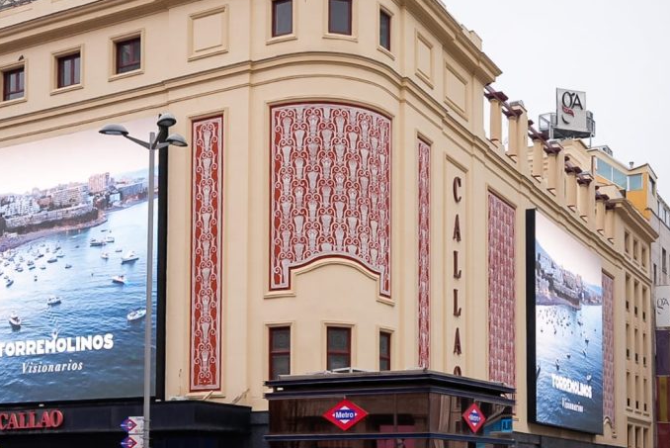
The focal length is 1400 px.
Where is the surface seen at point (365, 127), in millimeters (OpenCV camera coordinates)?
(847, -2721, 39379)

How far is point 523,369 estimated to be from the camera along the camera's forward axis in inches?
2107

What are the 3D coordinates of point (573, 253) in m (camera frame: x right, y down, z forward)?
(10.47, 1.29, 62.08)

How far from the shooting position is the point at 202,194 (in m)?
40.3

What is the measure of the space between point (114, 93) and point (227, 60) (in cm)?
439

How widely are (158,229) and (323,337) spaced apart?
6.31 m

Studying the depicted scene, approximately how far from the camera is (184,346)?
39.9m

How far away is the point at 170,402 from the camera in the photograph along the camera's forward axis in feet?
124

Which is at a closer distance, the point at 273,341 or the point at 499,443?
the point at 499,443

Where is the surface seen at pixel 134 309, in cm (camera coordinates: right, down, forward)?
(-583, 248, 4070)

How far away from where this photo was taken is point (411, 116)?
137ft

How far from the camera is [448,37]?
4522 cm

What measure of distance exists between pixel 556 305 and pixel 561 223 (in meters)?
5.05

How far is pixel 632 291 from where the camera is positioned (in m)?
76.4

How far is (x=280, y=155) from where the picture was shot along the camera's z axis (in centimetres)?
3896

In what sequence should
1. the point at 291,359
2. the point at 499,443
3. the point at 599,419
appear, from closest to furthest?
the point at 499,443
the point at 291,359
the point at 599,419

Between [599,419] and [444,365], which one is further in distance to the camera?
[599,419]

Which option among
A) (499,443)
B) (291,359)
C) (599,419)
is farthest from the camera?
(599,419)

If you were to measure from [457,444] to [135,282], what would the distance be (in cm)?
1563

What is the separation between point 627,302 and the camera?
75252 mm

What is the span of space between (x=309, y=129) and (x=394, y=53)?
427cm

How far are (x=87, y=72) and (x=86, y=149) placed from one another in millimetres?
2565
